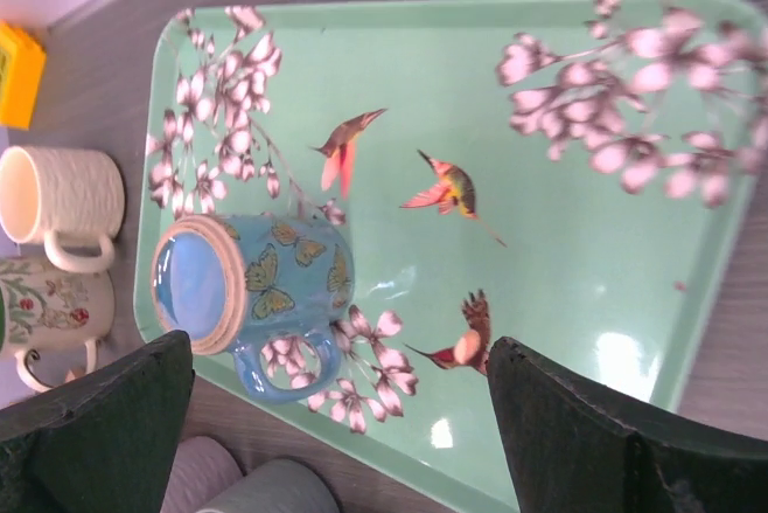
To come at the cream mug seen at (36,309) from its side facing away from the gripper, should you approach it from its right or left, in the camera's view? left
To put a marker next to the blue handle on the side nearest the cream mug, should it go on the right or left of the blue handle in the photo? left
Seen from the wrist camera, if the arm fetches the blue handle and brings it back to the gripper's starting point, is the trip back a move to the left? no
